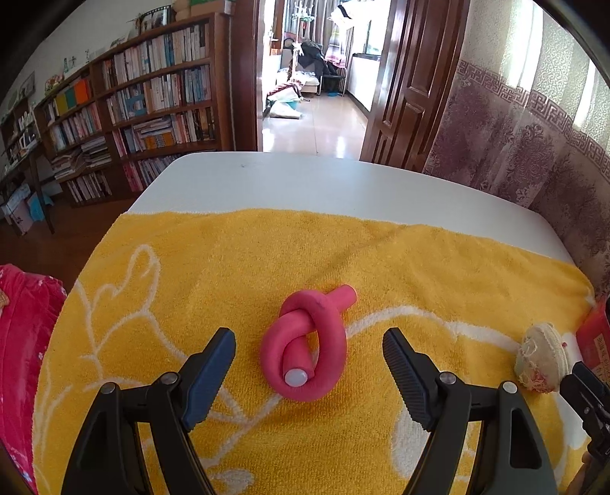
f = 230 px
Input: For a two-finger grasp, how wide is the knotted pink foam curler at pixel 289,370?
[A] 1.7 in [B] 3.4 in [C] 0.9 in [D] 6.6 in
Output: A
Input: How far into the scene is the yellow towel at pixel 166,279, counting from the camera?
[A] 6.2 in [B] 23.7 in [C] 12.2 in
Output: A
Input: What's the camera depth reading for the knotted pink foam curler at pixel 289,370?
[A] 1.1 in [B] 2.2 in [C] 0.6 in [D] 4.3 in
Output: D
